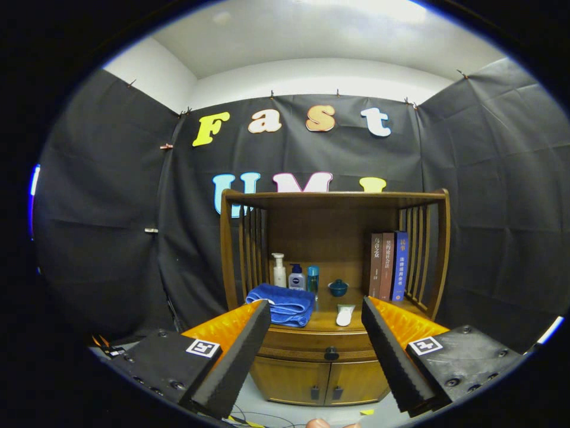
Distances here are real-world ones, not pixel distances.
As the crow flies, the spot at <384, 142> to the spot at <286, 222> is 88 cm.
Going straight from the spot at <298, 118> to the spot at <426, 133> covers 91 cm.
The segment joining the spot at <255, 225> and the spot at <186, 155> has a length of 106 cm.
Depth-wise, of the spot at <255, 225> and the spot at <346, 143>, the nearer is the spot at <255, 225>.
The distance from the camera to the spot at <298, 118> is 120 cm.
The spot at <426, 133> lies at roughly 97 cm from the camera.
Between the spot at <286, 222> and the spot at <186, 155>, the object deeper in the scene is the spot at <186, 155>.
